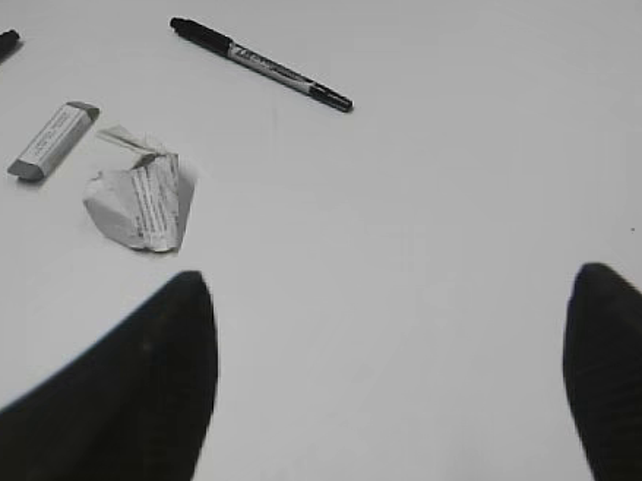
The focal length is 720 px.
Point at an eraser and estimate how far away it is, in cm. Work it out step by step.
Pixel: (73, 117)
Edges: (22, 178), (86, 104)
Span in pixels = sqrt((86 - 22)^2 + (178 - 104)^2) = 98 px
True span ≈ 5.8 cm
Depth = focal length * true span / span in pixels = 720 * 5.8 / 98 = 42.6 cm
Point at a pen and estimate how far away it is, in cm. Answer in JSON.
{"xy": [193, 32], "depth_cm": 47.4}
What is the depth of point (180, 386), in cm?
10.2
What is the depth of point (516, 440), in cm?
33.2
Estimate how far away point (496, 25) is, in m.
0.51
